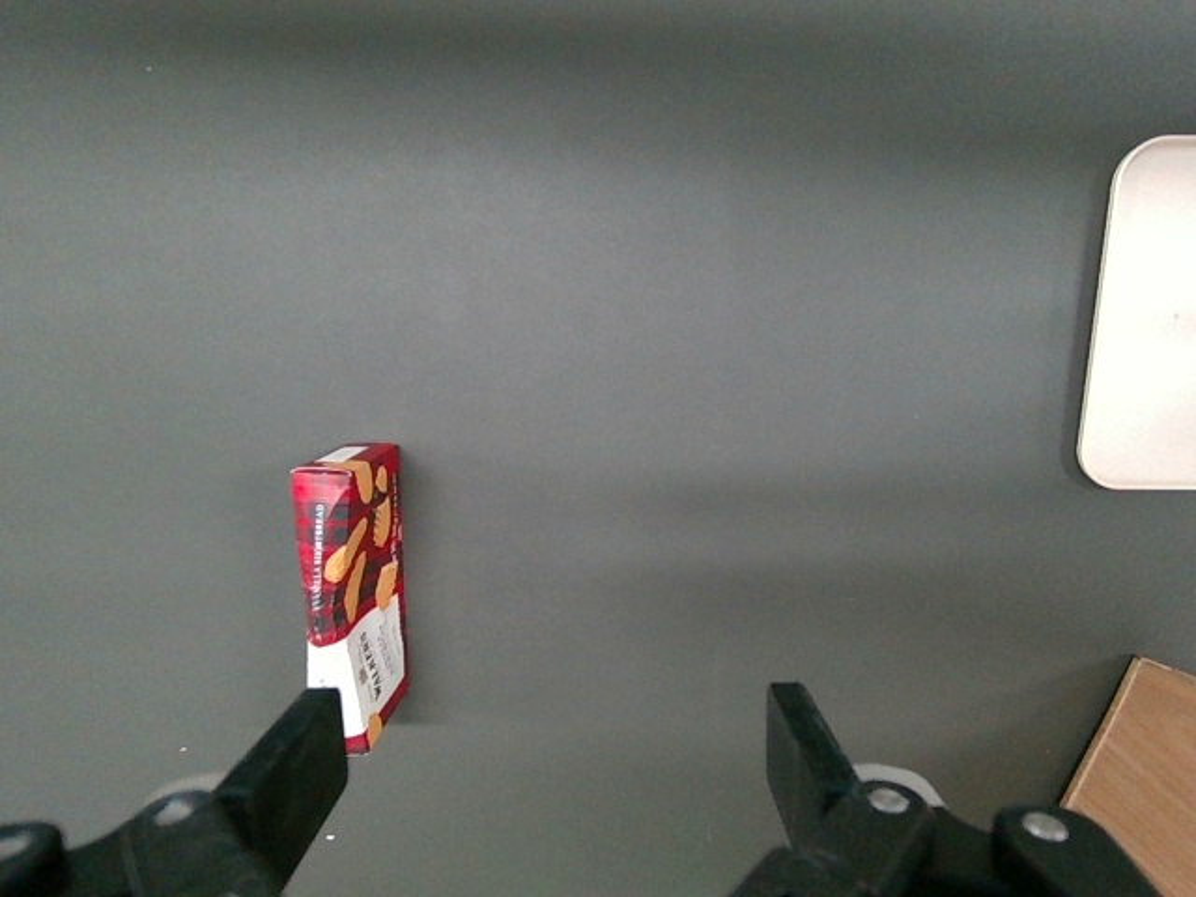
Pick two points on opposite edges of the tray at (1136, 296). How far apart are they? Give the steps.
Real size ~ 25.1 cm
Edge pixels: (1136, 146), (1136, 490)
Apparent size = 490 - 146 = 344 px
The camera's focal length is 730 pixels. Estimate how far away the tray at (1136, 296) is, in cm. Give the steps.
Depth = focal length * real size / apparent size = 730 * 25.1 / 344 = 53.3 cm
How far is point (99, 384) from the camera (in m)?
0.533
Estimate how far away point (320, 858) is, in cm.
62.9
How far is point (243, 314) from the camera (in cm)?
52.7
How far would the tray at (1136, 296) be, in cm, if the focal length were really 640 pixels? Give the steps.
Depth = focal length * real size / apparent size = 640 * 25.1 / 344 = 46.7 cm
